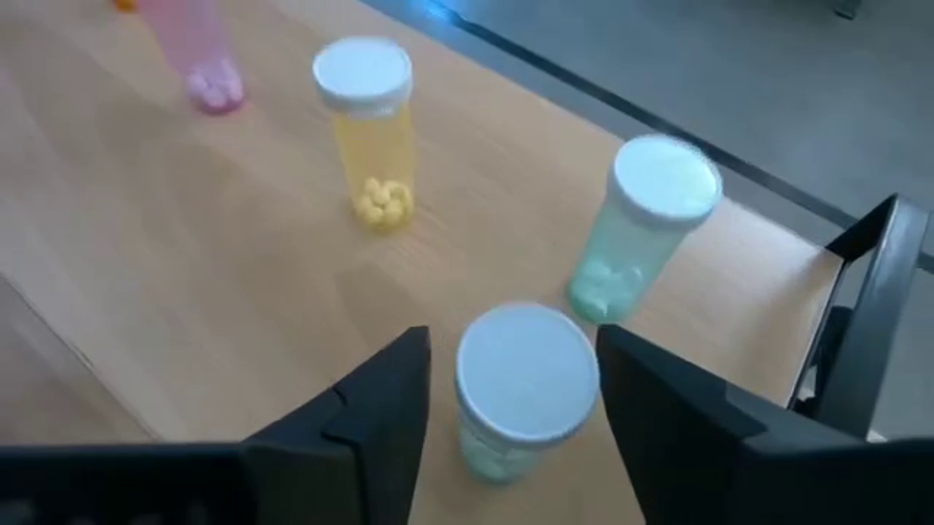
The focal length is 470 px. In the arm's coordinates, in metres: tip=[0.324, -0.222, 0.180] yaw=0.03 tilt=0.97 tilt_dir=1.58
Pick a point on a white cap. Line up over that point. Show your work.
White cap: pixel (527, 378)
Going straight down, the gripper lands at: (522, 342)
Error right in the picture ≈ -0.002 m
Error up in the picture ≈ -0.017 m
Picture right, in the arm's axes = (cos(yaw), sin(yaw)) = (cos(0.03), sin(0.03)) = (1.000, 0.030)
Picture up, in the arm's axes = (-sin(yaw), cos(yaw)) = (-0.030, 1.000)
Move = error right × picture right + error up × picture up = -0.002 × (1.000, 0.030) + (-0.017) × (-0.030, 1.000) = (-0.001, -0.017) m
Target = tip + move = (0.324, -0.222) + (-0.001, -0.017) = (0.323, -0.239) m
Distance to move = √((-0.001)² + (-0.017)²) = 0.017 m
Already lined up (within 0.02 m)? 0.017 < 0.02, so yes
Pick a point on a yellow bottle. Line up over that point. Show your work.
Yellow bottle: pixel (361, 67)
Going straight down, the gripper lands at: (522, 342)
Error right in the picture ≈ -0.042 m
Error up in the picture ≈ 0.067 m
Picture right, in the arm's axes = (cos(yaw), sin(yaw)) = (cos(0.03), sin(0.03)) = (1.000, 0.030)
Picture up, in the arm's axes = (-sin(yaw), cos(yaw)) = (-0.030, 1.000)
Move = error right × picture right + error up × picture up = -0.042 × (1.000, 0.030) + 0.067 × (-0.030, 1.000) = (-0.044, 0.066) m
Target = tip + move = (0.324, -0.222) + (-0.044, 0.066) = (0.280, -0.156) m
Distance to move = √((-0.044)² + 0.066²) = 0.079 m
Already lined up (within 0.02 m)? 0.079 ≥ 0.02, so no
